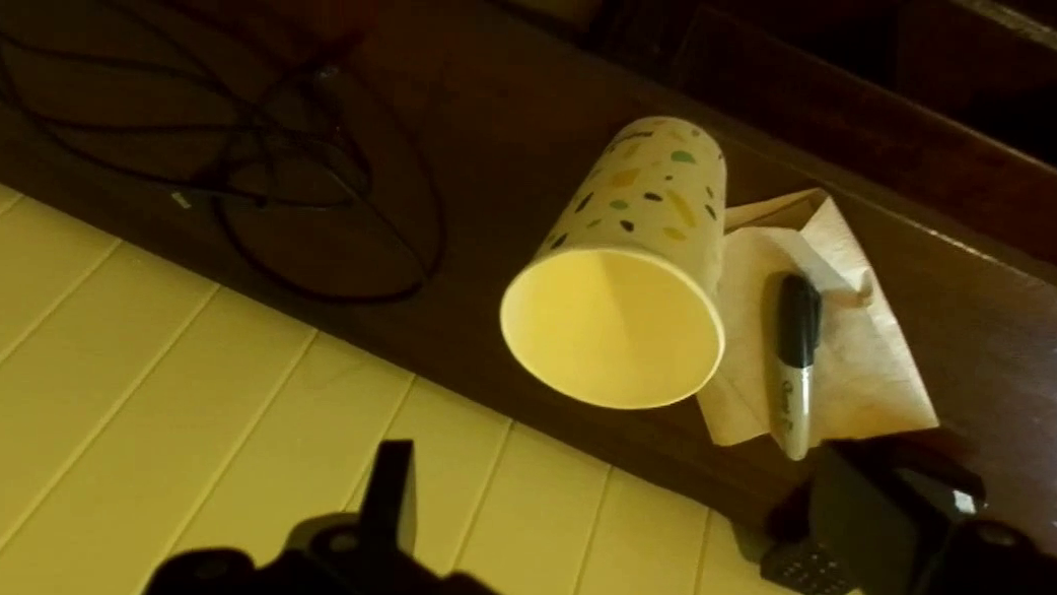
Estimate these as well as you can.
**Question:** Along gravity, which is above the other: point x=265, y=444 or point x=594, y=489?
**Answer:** Point x=265, y=444.

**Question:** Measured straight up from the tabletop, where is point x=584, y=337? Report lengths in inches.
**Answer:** Approx. 3.6 inches.

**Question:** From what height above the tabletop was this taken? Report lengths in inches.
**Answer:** Approx. 12.2 inches.

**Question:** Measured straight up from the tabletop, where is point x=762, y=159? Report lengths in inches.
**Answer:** Approx. 0.0 inches.

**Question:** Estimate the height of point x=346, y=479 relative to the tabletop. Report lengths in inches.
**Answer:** Approx. 3.8 inches.

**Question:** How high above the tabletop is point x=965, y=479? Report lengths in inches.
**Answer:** Approx. 0.6 inches.

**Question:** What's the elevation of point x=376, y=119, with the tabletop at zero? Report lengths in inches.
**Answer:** Approx. 0.0 inches.

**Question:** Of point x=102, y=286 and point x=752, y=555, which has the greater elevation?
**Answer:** Point x=102, y=286.

